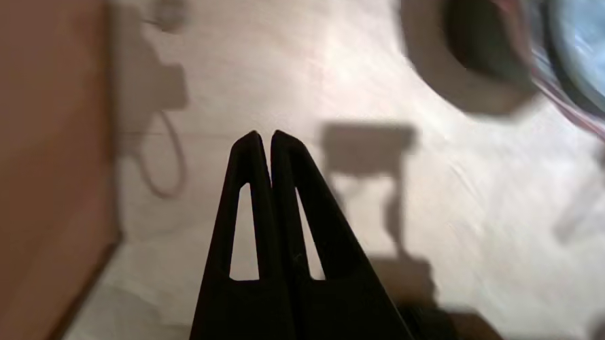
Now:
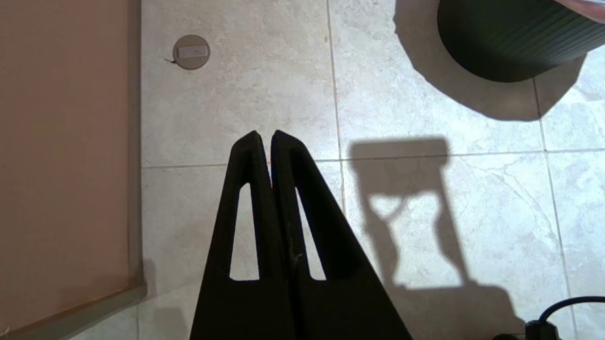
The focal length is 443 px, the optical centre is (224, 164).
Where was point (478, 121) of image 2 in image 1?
[451, 115]
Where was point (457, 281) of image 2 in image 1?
[393, 256]
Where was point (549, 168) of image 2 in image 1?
[503, 167]
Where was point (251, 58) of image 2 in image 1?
[235, 24]
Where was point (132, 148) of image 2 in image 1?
[109, 121]
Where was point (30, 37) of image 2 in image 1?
out of view
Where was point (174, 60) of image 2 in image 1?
[150, 19]
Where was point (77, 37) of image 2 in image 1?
[42, 73]
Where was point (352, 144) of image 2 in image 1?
[325, 125]
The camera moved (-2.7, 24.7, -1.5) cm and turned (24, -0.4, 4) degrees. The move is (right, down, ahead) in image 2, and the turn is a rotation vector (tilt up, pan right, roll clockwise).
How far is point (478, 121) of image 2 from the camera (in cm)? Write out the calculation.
Same point in image 1: (451, 115)
Lens distortion: small
Without the rotation = (451, 115) rotated by (-24, 0.4, -4) degrees = (466, 288)
Disparity in y = 288 - 121 = 167 px
Pixels from centre = 288 - 164 = 124 px
Depth = (focal length * move down - pixels from centre * move ahead) / disparity = (443 * 24.7 - 124 * (-1.5)) / 167 = (10942.1 - (-186)) / 167 = 11128.1 / 167 = 66.6 cm
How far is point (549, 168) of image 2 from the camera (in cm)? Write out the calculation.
Same point in image 1: (503, 167)
Lens distortion: small
Without the rotation = (503, 167) rotated by (-24, 0.4, -4) degrees = (538, 342)
Disparity in y = 342 - 168 = 174 px
Pixels from centre = 342 - 164 = 178 px
Depth = (focal length * move down - pixels from centre * move ahead) / disparity = (443 * 24.7 - 178 * (-1.5)) / 174 = (10942.1 - (-267)) / 174 = 11209.1 / 174 = 64.4 cm
